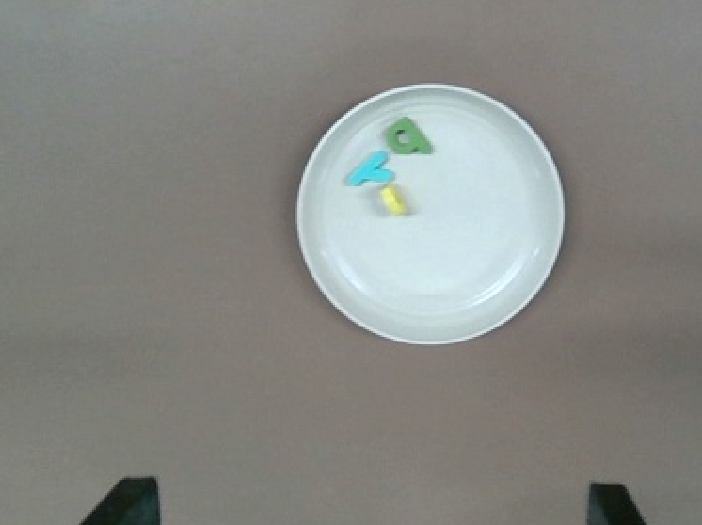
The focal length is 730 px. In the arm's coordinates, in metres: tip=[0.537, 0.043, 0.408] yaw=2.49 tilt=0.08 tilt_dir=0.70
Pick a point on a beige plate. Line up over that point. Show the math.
Beige plate: pixel (462, 270)
Where the gripper would land: (417, 209)
Gap right in the picture: about 0.034 m
Gap up in the picture: about -0.050 m
Picture right, in the arm's axes = (cos(yaw), sin(yaw)) = (cos(2.49), sin(2.49)) = (-0.795, 0.606)
Picture up, in the arm's axes = (-sin(yaw), cos(yaw)) = (-0.606, -0.795)
Move = gap right * picture right + gap up * picture up = 0.034 * (-0.795, 0.606) + (-0.050) * (-0.606, -0.795) = (0.003, 0.060) m
Target = tip + move = (0.537, 0.043) + (0.003, 0.060) = (0.540, 0.103) m
Distance to move = sqrt(0.003^2 + 0.060^2) = 0.060 m
Lined up before moving (within 0.02 m)? 0.060 >= 0.02, so no
